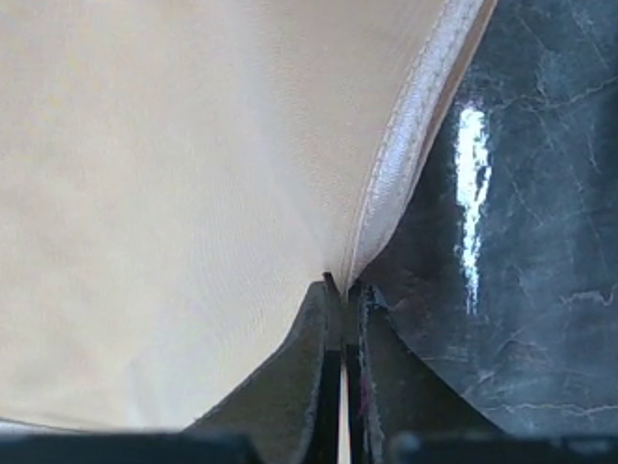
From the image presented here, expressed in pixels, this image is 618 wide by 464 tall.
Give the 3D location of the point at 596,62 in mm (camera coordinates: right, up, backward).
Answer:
(87, 51, -211)

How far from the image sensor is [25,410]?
269 mm

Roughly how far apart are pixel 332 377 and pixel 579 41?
6.14 inches

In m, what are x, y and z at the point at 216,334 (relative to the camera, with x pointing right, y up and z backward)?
(-0.031, -0.034, -0.249)

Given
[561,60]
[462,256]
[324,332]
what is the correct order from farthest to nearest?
[462,256] → [561,60] → [324,332]

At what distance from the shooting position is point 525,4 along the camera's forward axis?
20.9 centimetres

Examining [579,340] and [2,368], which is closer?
[579,340]

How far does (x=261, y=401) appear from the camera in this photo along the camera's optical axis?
0.088 metres

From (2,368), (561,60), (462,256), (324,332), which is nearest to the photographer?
(324,332)

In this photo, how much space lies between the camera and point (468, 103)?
220 millimetres

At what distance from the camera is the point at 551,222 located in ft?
0.745

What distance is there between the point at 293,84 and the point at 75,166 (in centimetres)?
7.8

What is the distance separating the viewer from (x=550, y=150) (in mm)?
221

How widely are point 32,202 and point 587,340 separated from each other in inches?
7.43

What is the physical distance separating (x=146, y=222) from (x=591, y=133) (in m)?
0.144

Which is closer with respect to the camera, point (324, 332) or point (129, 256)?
point (324, 332)

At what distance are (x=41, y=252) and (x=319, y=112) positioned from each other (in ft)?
0.353

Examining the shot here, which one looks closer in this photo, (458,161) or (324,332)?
(324,332)

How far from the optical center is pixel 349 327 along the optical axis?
0.118m

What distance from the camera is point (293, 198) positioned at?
0.739 ft

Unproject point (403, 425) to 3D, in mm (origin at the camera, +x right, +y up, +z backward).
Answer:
(10, -21, -79)

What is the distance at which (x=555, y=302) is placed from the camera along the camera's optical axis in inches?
9.23

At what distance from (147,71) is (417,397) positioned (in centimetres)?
16.8
